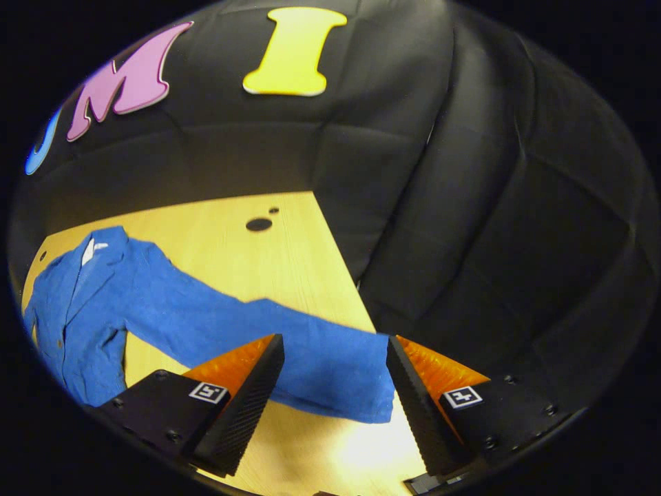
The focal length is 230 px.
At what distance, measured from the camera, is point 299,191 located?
54.5 cm

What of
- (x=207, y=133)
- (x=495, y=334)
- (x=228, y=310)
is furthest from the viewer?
(x=495, y=334)

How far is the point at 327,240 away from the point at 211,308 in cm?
23.4

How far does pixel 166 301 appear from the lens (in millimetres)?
246

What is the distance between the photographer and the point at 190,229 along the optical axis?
0.388 m

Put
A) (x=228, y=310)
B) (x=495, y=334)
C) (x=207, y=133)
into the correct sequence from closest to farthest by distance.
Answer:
(x=228, y=310) < (x=207, y=133) < (x=495, y=334)

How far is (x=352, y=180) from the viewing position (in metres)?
0.542

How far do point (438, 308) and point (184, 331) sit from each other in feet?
2.162

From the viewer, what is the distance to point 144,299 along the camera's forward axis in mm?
238

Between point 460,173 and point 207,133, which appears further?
point 460,173

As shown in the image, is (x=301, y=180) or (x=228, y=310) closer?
(x=228, y=310)

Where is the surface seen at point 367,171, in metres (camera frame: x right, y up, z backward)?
(0.093, 0.221, -0.527)

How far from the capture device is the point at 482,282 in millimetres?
446

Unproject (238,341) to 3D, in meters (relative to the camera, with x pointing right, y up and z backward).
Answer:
(-0.106, -0.121, -0.219)

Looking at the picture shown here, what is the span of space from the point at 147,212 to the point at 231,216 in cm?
27.3

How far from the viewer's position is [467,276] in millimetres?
499

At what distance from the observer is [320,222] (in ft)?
1.454

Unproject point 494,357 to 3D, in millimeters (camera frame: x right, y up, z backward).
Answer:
(437, -325, -392)

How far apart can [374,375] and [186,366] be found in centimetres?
21.3

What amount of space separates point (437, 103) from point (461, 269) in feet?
1.623

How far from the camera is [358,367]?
206 millimetres

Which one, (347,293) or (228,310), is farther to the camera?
(347,293)

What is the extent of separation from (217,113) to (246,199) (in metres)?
0.253
